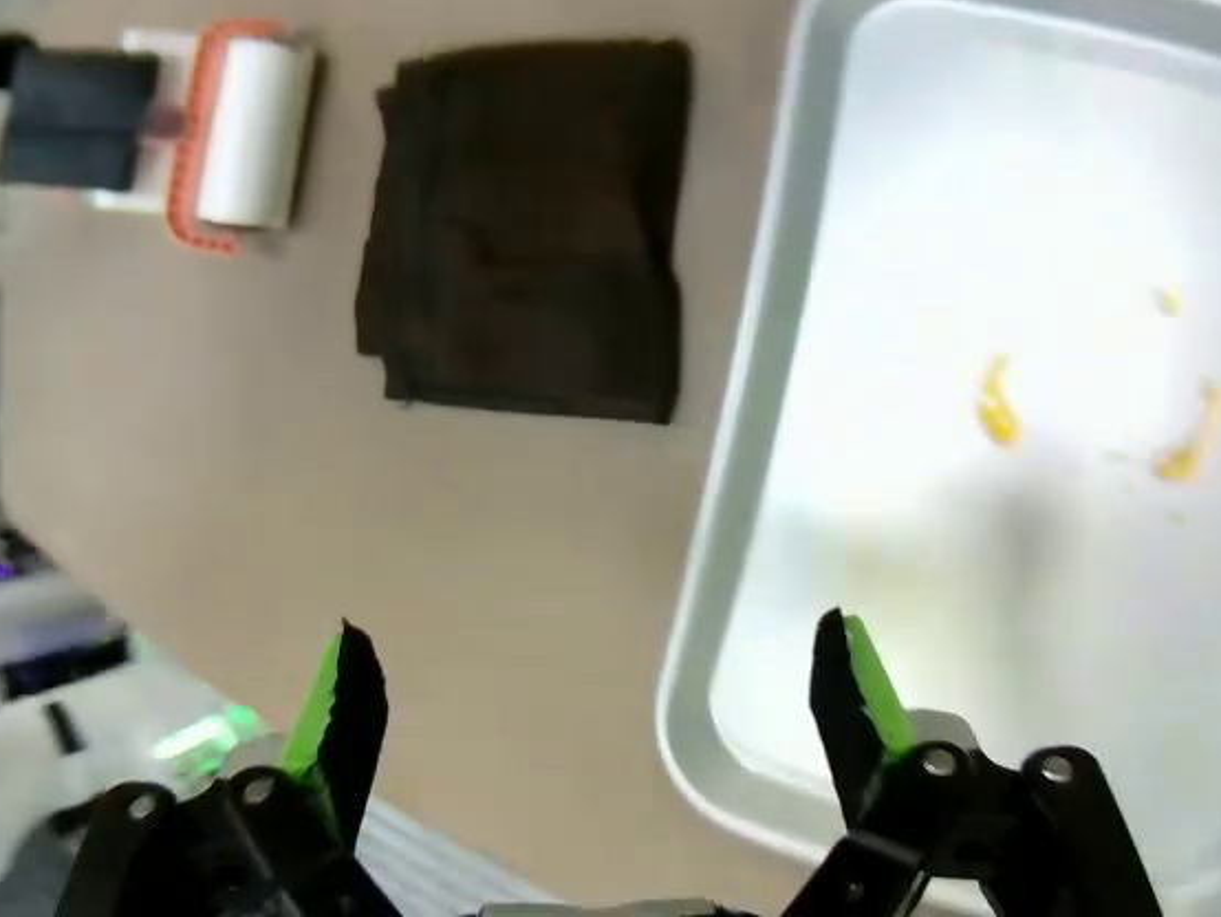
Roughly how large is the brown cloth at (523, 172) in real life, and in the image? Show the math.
Actual size ≈ 17.1 cm
Edges: (514, 409), (529, 44)
Size in the image = √((529 − 514)² + (409 − 44)²) = 365 px
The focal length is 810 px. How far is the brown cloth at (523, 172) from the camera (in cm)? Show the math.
Distance from the camera = focal length × actual size ÷ size in the image = 810 × 17.1 ÷ 365 = 37.9 cm
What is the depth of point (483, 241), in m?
0.362
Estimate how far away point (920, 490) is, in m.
0.279
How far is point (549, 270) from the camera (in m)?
0.344
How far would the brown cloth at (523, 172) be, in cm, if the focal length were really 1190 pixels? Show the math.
Distance from the camera = focal length × actual size ÷ size in the image = 1190 × 17.1 ÷ 365 = 55.8 cm
